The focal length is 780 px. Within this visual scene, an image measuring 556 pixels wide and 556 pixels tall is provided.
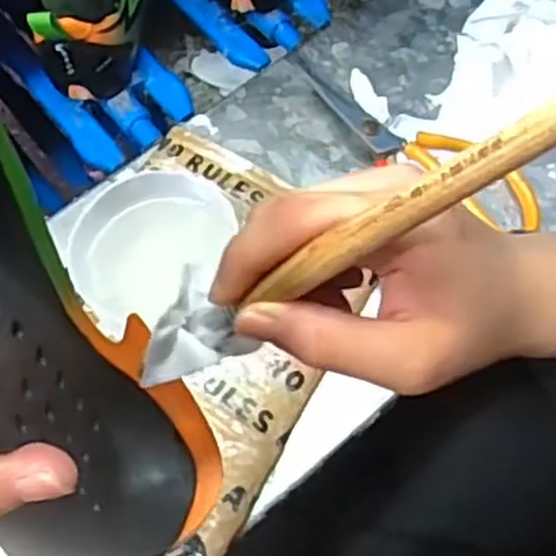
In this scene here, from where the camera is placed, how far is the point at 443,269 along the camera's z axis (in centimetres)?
22.7

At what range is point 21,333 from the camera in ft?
0.758

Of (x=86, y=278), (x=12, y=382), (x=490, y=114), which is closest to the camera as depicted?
(x=12, y=382)

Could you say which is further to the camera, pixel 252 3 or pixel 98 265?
pixel 252 3

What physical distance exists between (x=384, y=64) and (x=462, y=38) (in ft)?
0.205

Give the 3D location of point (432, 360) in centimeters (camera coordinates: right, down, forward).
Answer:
(4.6, 2.4, 23.6)

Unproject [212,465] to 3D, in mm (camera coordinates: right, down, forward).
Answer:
(-24, 69, 298)

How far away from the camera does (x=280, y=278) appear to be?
0.231m

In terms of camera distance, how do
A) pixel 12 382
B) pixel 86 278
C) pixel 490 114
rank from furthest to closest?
pixel 490 114 → pixel 86 278 → pixel 12 382

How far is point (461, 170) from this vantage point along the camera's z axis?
0.186 meters

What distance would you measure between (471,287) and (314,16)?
46.5 centimetres

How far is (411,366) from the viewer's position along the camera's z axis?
0.233 m

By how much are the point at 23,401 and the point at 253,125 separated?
0.360m

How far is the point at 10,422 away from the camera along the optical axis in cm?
20.8

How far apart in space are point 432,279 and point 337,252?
0.033 metres

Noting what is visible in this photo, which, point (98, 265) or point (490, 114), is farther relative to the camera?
point (490, 114)

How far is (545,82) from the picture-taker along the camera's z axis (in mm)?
543

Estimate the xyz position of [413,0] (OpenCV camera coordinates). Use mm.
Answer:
(107, -218, 595)

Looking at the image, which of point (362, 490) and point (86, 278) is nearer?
point (86, 278)

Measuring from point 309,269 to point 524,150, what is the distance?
0.072m

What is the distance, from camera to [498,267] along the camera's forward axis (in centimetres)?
24.6

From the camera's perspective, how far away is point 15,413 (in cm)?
21.4

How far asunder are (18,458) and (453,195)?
119 millimetres
